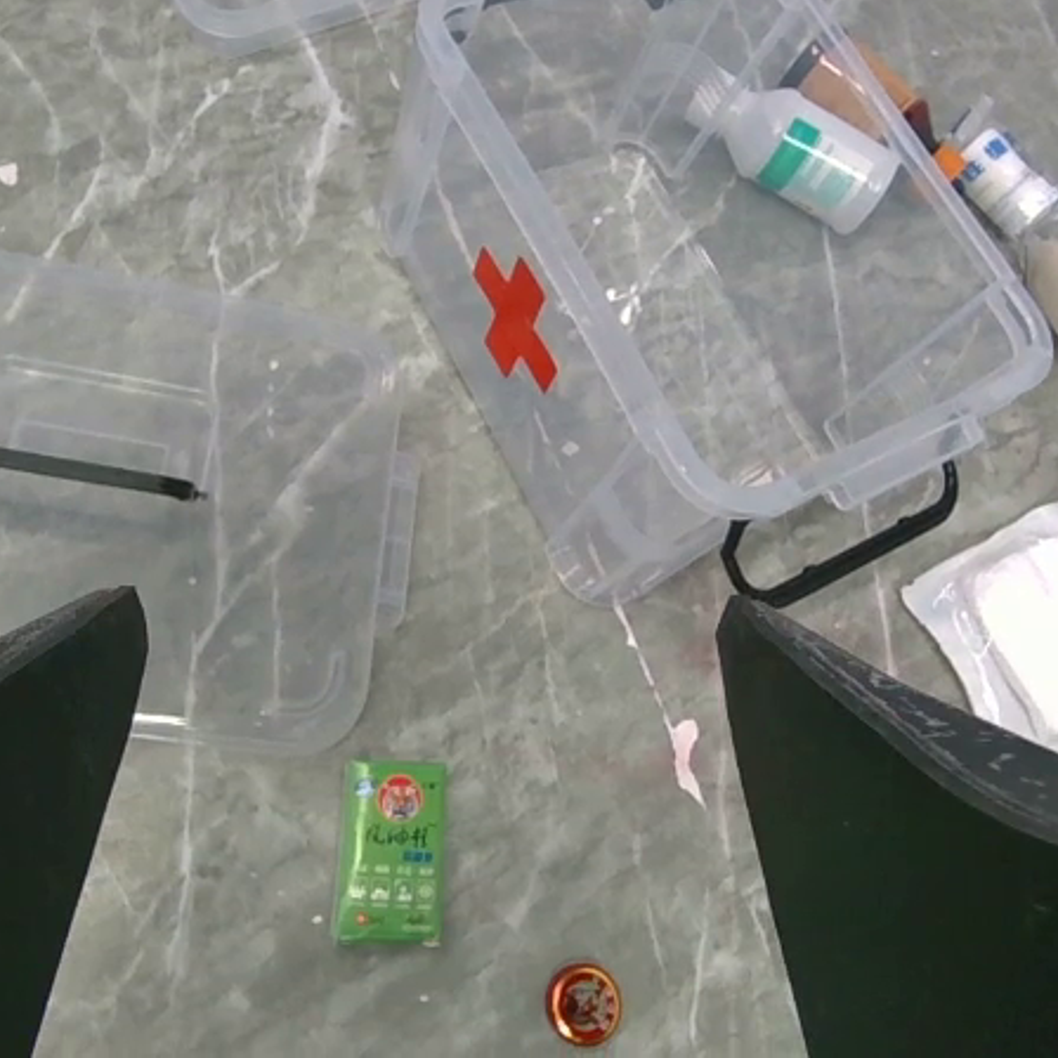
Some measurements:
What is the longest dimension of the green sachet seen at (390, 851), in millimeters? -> 58 millimeters
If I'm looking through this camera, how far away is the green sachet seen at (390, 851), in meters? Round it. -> 0.34 meters
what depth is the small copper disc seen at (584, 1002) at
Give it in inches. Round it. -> 14 inches
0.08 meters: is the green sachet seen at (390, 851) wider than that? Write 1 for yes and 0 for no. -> 0
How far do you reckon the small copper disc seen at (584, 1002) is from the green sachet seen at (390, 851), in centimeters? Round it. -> 9 centimeters
